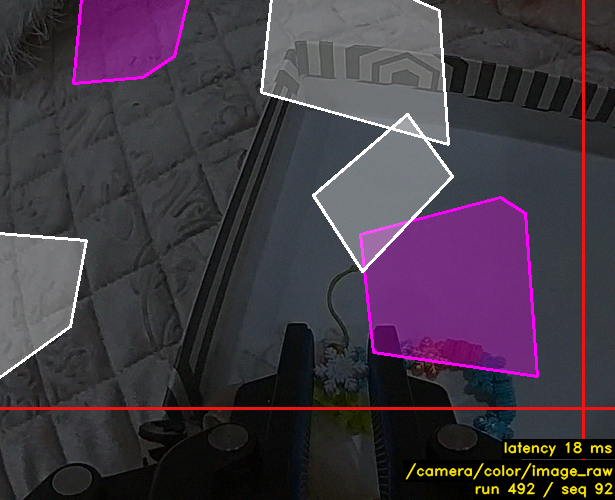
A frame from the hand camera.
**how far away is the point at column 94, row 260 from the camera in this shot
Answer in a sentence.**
It's roughly 195 millimetres from the lens.

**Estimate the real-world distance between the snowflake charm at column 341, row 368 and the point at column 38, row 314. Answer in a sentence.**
That's roughly 124 millimetres.

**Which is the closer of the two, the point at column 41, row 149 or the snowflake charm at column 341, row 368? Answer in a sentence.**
It's the snowflake charm at column 341, row 368.

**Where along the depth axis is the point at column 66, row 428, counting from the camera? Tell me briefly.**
165 millimetres or so.

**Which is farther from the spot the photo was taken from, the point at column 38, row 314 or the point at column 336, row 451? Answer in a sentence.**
It would be the point at column 38, row 314.

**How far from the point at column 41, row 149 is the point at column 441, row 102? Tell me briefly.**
About 188 millimetres, straight-line.

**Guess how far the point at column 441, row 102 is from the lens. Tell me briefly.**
Around 189 millimetres.

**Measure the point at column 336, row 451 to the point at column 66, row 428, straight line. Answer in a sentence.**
I'd say 104 millimetres.

